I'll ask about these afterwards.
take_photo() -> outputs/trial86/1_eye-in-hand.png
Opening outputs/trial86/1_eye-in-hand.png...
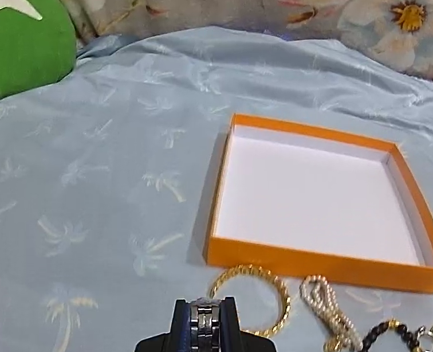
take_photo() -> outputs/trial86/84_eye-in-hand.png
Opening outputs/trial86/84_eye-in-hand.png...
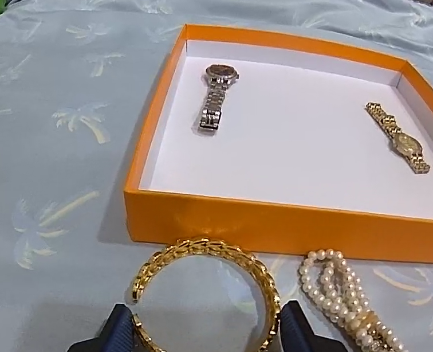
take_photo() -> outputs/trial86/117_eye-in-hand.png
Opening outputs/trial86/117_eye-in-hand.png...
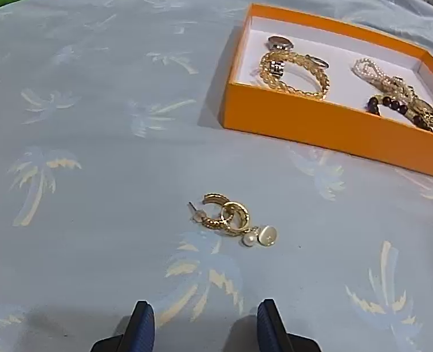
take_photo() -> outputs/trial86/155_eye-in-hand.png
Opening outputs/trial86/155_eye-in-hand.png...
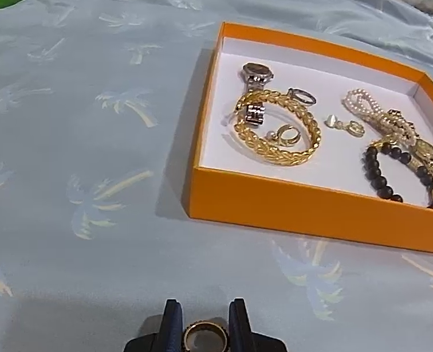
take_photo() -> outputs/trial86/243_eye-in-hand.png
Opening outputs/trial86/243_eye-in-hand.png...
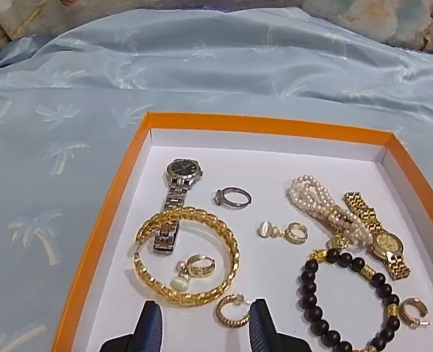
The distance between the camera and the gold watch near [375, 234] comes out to 20.6 centimeters.
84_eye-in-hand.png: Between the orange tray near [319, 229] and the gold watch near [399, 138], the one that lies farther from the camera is the gold watch.
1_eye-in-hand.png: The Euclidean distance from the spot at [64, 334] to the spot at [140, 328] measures 5.3 centimeters.
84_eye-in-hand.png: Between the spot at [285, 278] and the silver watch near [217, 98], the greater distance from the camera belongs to the silver watch near [217, 98].
